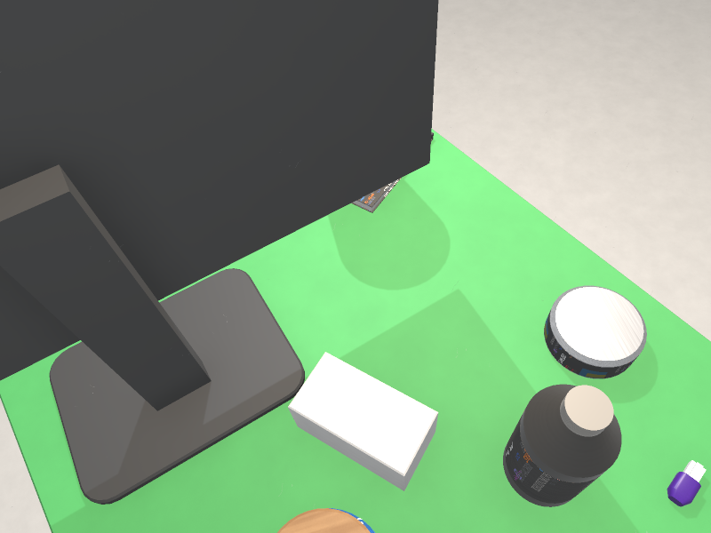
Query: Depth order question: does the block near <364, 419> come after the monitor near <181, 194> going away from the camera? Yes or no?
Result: yes
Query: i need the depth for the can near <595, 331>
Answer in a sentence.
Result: The image puts the can near <595, 331> at a depth of 497 millimeters.
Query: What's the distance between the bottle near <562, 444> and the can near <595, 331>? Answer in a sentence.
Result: Between the bottle near <562, 444> and the can near <595, 331>, the distance is 165 millimeters.
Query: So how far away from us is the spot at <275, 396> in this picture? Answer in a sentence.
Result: The distance between the camera and the spot at <275, 396> comes out to 511 millimeters.
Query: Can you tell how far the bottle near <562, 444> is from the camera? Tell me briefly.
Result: The bottle near <562, 444> is at a depth of 365 millimeters.
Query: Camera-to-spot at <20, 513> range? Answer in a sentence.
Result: The image puts the spot at <20, 513> at a depth of 1370 millimeters.
